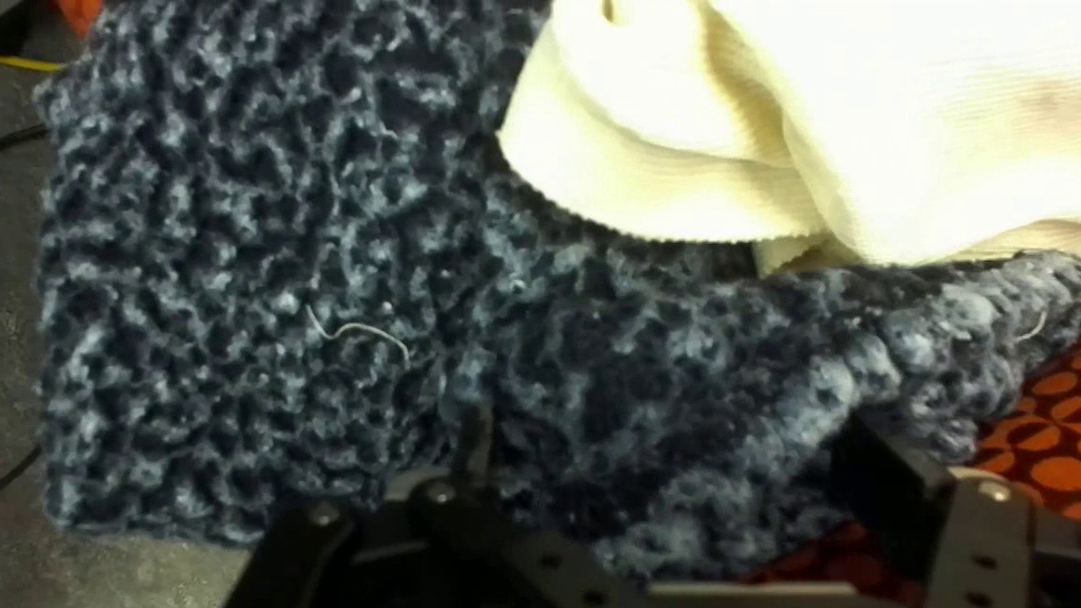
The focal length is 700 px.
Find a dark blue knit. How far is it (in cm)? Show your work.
Position in the image: (233, 285)
Edges: (40, 242), (1077, 336)
Span in the image = √((1077 − 40)² + (336 − 242)²) = 1041 px
Real span ≈ 28.3 cm
Distance from the camera = focal length × real span ÷ span in the image = 700 × 28.3 ÷ 1041 = 19.0 cm
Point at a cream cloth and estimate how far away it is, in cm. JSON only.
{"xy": [850, 124], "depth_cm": 14.5}
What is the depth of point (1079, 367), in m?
0.191
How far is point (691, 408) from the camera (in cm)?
14.7
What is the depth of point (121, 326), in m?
0.184
